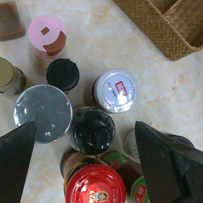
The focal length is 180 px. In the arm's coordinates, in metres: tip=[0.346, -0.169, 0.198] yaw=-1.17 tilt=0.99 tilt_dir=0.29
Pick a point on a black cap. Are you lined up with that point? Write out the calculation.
Black cap: at (63, 74)
Going straight down, the gripper lands at: (74, 124)
Offset right in the image ≈ -0.014 m
Offset up in the image ≈ 0.061 m
Image right, in the arm's axes = (cos(yaw), sin(yaw)) = (cos(-1.17), sin(-1.17)) = (0.390, -0.921)
Image up, in the arm's axes = (-sin(yaw), cos(yaw)) = (0.921, 0.390)
Move = offset right · image right + offset up · image up = -0.014 · (0.390, -0.921) + 0.061 · (0.921, 0.390) = (0.051, 0.037) m
New position = tip + move = (0.346, -0.169) + (0.051, 0.037) = (0.397, -0.132) m
Length of the move = √(0.051² + 0.037²) = 0.063 m
Lined up (within 0.02 m)? 0.063 ≥ 0.02, so no
